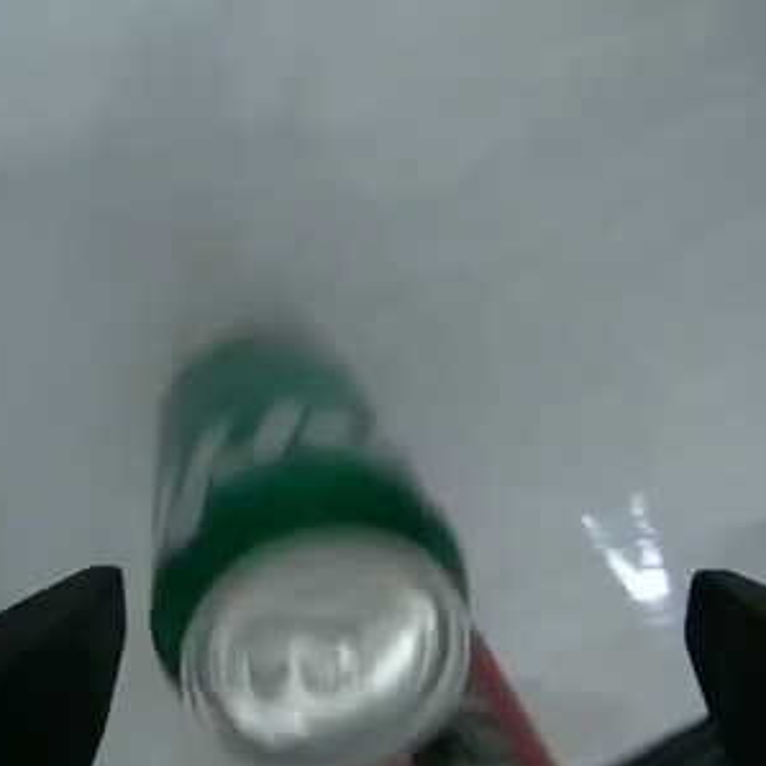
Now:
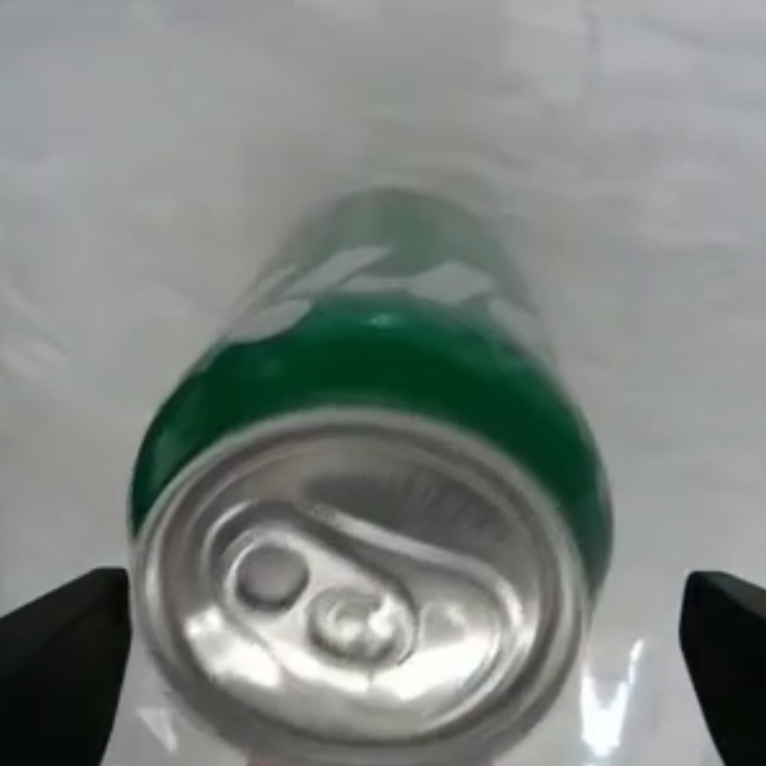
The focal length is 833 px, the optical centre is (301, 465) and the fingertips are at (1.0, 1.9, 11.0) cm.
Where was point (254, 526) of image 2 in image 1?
[242, 644]
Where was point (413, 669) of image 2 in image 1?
[374, 669]
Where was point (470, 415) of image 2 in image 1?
[329, 512]
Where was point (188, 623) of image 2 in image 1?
[239, 727]
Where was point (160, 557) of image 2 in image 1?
[201, 695]
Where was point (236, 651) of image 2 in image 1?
[274, 724]
